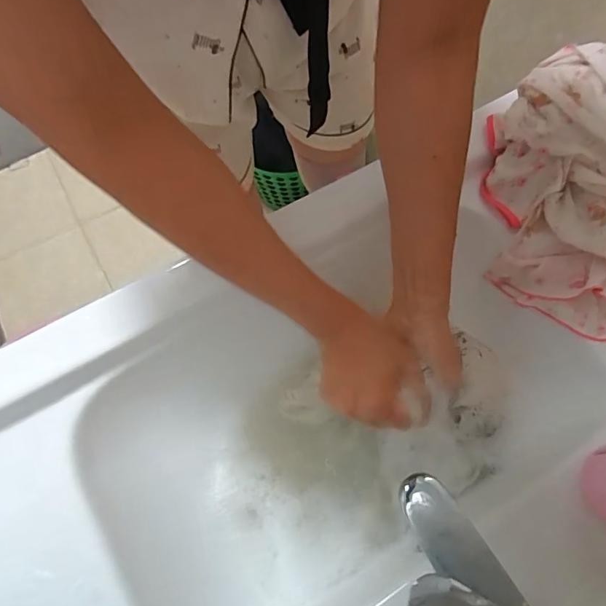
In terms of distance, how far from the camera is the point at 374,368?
0.40 m

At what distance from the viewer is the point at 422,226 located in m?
0.39

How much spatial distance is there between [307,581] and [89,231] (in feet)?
3.95

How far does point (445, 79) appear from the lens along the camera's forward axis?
32.4 cm

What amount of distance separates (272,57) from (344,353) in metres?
0.32

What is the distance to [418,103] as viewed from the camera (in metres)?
0.34

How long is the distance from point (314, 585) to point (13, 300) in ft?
4.06

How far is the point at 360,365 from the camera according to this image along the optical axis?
1.320ft

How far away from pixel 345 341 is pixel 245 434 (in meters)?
0.20

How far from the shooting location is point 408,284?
415 millimetres

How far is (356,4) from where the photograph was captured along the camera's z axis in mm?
530

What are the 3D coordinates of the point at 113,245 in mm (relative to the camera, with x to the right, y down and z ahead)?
(-525, -163, 1378)

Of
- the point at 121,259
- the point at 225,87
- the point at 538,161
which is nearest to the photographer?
the point at 538,161

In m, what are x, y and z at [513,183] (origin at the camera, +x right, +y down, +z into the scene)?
(0.231, -0.130, 0.469)

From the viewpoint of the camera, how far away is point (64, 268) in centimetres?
140.2

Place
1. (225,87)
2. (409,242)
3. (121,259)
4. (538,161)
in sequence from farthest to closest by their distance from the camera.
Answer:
(121,259)
(225,87)
(538,161)
(409,242)

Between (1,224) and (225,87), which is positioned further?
(1,224)

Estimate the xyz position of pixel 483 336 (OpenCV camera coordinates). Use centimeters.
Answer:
(20.9, 3.8, 49.8)

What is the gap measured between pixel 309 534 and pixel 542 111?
49.5 cm

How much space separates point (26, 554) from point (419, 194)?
1.489 feet

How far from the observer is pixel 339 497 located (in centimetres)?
48.6

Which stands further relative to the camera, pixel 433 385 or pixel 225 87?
pixel 225 87

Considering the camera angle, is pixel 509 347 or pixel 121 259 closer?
pixel 509 347
